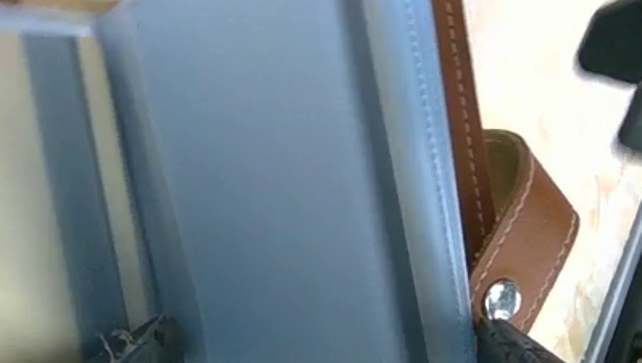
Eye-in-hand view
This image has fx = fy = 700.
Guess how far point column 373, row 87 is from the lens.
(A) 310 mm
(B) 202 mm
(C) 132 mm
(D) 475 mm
C

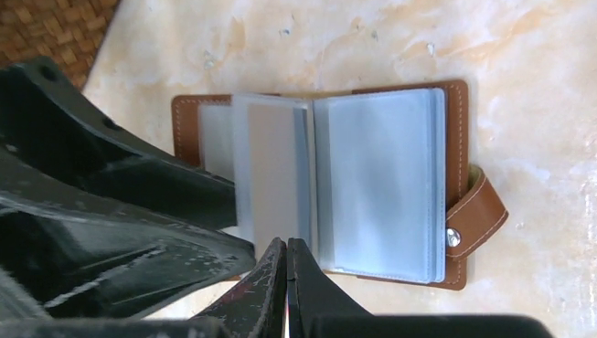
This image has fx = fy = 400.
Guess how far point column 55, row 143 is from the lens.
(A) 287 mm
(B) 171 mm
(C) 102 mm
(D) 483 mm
B

